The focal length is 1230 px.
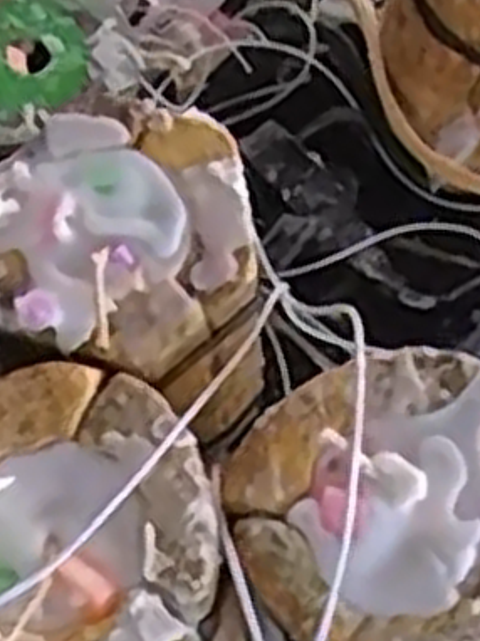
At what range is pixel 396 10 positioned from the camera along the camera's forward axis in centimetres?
46.0

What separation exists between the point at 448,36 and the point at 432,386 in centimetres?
14.1

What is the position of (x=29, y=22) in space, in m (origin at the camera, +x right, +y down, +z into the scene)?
(-0.091, -0.130, 0.530)

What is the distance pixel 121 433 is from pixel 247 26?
271 mm

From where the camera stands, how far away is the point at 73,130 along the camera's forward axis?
1.291ft

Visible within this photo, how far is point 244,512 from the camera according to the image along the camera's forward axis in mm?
347

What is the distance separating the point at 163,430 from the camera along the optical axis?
35.5 cm

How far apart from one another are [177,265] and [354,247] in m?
0.156

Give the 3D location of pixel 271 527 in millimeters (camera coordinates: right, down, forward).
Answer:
(9, 56, 343)

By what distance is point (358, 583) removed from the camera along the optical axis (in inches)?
13.21

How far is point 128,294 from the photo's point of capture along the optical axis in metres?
0.373

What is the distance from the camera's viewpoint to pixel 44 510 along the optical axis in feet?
1.151

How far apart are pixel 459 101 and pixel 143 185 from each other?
143mm

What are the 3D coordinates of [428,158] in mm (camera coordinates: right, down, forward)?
(71, -61, 455)

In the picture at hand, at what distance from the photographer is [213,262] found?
0.376 meters

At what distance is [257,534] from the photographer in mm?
344
